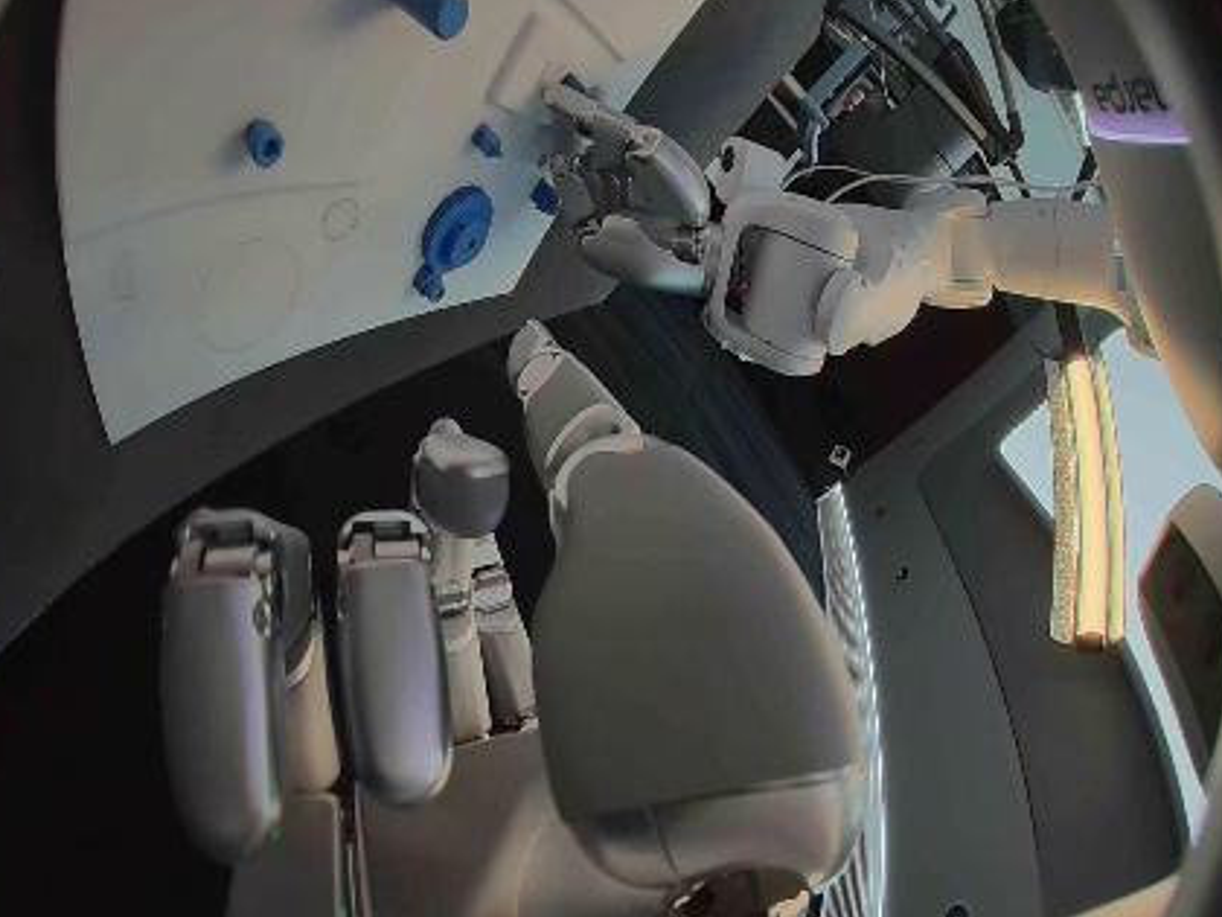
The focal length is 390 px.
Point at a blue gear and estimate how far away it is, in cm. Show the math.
Position in the image: (461, 225)
Endpoints: (418, 289), (484, 190)
Size in pixels = sqrt((484 - 418)^2 + (289 - 190)^2) = 119 px
Actual size: about 7.7 cm
Depth = focal length * actual size / size in pixels = 390 * 7.7 / 119 = 25.2 cm
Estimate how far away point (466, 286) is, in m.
0.339
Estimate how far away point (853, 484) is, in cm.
194.3
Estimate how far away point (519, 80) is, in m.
0.183
